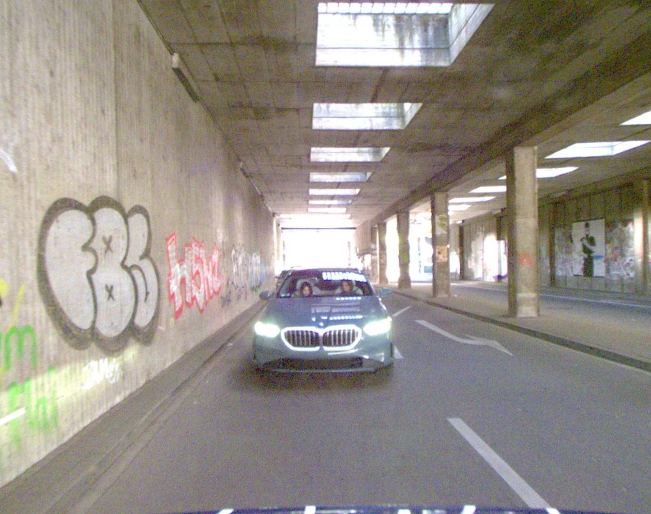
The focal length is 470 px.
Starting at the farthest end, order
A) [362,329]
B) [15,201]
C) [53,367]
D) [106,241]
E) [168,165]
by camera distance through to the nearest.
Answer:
[168,165], [362,329], [106,241], [53,367], [15,201]

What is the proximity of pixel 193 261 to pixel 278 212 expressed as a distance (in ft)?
71.1

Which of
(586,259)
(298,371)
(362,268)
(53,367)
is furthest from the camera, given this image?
(362,268)

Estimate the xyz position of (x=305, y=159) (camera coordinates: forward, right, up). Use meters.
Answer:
(14.67, -0.66, 3.00)

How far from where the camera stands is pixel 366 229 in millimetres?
38913

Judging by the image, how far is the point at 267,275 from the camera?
80.4 feet

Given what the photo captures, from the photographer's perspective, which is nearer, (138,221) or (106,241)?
(106,241)

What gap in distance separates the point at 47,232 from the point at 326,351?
318 centimetres

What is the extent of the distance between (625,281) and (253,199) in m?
16.0

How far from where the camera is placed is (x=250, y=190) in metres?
18.1

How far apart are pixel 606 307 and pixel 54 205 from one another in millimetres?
17102

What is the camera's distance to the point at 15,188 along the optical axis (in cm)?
342

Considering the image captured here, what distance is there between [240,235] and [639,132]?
11410 mm

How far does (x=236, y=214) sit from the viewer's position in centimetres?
1438

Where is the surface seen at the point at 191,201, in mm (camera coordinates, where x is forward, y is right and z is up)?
(8772, -2539, 1024)

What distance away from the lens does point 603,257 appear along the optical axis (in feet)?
71.6

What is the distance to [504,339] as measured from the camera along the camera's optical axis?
9784mm

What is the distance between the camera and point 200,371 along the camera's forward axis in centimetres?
726

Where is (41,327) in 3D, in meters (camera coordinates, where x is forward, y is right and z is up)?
(3.67, -2.28, -0.56)

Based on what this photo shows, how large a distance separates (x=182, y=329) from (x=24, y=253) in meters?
4.43

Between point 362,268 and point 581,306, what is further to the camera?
point 362,268

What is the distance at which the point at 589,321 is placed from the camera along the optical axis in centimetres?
1233

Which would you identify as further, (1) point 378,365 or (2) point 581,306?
(2) point 581,306
